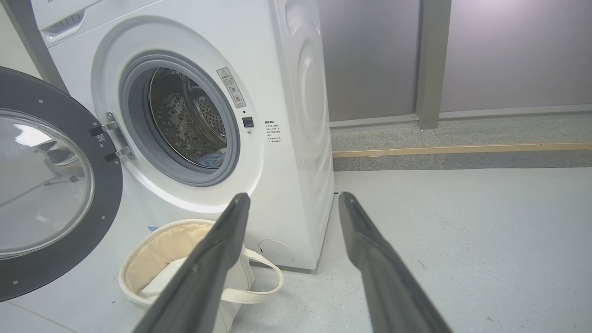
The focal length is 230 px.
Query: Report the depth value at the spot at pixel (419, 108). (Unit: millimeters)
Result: The range from the camera to the spot at pixel (419, 108) is 1202 millimeters.
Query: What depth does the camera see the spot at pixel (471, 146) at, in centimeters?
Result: The camera is separated from the spot at pixel (471, 146) by 98.5 centimeters.
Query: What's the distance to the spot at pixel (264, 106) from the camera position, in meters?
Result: The spot at pixel (264, 106) appears at a camera distance of 0.452 meters.
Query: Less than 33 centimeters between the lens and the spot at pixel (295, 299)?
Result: No.
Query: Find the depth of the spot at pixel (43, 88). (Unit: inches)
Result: The camera sees the spot at pixel (43, 88) at a depth of 17.9 inches.
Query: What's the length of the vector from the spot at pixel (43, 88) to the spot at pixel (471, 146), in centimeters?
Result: Measured in 3D, the distance from the spot at pixel (43, 88) to the spot at pixel (471, 146) is 141.6 centimeters.
